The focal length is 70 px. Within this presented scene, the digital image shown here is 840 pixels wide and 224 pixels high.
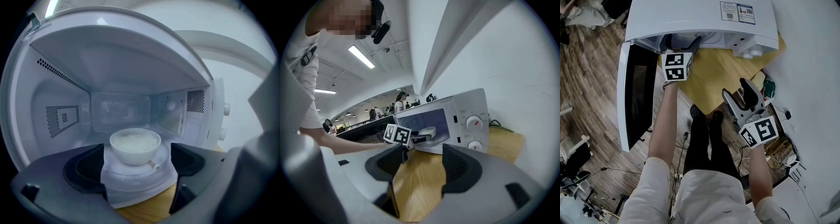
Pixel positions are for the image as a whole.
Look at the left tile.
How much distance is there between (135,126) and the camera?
0.34 metres

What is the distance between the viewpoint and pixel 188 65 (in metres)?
0.06

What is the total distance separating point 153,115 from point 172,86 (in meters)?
0.18

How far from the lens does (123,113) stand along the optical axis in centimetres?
31.6

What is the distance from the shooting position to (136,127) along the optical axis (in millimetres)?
339

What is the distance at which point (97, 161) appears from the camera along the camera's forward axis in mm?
72

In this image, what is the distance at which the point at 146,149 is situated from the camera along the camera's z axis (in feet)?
0.35

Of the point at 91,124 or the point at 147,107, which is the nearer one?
the point at 91,124

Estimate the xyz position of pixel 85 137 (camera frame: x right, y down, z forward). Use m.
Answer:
(-0.185, 0.089, 0.176)

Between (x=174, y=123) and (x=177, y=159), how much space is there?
15.0 centimetres

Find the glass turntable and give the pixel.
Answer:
[131, 175]

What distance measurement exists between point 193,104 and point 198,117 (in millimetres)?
37

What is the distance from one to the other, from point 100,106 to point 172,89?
293 millimetres

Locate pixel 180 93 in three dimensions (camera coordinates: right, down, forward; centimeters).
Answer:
(12.9, -5.8, 18.6)

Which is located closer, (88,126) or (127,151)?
(127,151)

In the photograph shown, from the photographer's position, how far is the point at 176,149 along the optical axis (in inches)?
3.26

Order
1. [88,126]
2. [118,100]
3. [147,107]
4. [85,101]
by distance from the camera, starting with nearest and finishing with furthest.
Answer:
[85,101] < [88,126] < [118,100] < [147,107]

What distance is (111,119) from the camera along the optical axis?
29.6 centimetres
